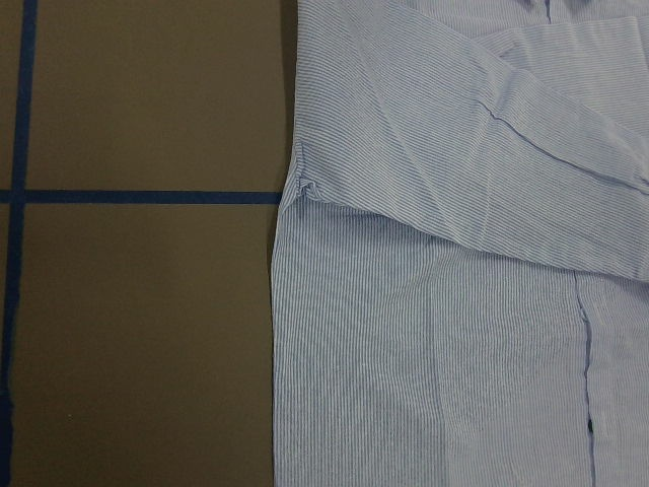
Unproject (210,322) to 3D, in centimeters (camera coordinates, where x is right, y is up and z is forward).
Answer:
(-8.4, -5.6, 34.8)

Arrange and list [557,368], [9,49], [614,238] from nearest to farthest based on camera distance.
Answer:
[9,49] → [557,368] → [614,238]

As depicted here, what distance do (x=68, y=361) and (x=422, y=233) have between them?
279mm

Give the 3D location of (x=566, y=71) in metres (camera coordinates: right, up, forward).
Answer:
(0.228, 0.165, 0.444)

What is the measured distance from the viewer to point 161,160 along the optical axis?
0.359 metres

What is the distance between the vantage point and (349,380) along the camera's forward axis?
0.359m

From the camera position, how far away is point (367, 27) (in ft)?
1.357

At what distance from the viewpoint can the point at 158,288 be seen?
13.55 inches

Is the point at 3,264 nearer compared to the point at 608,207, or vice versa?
the point at 3,264

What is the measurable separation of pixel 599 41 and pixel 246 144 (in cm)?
36.1

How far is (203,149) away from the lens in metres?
0.367

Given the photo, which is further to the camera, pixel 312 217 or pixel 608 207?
pixel 608 207

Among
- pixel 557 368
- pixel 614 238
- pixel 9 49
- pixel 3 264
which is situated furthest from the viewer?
pixel 614 238

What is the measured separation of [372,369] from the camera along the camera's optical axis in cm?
36.3

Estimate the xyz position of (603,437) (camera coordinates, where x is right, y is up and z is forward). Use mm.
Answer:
(233, -160, 392)

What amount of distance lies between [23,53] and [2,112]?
1.91 inches

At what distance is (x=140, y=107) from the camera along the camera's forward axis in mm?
362

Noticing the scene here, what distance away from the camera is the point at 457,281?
15.26 inches

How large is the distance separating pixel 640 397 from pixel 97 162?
48.4cm

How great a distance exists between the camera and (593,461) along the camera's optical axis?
38.7 centimetres

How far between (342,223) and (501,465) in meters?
0.228

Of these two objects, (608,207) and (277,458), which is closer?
(277,458)

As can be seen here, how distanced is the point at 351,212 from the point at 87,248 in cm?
19.8
